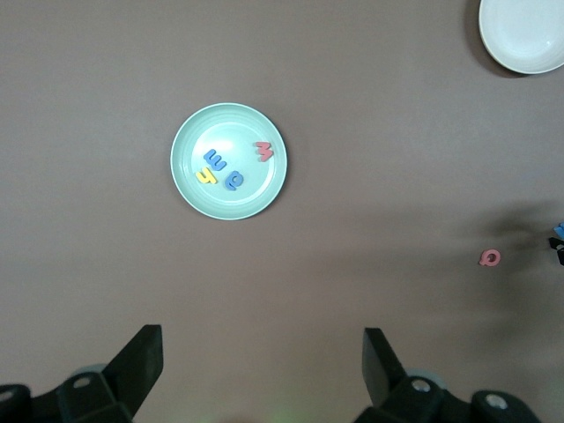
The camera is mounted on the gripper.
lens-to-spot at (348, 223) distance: 633 mm.
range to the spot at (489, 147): 623 mm.
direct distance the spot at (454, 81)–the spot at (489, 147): 137 mm.
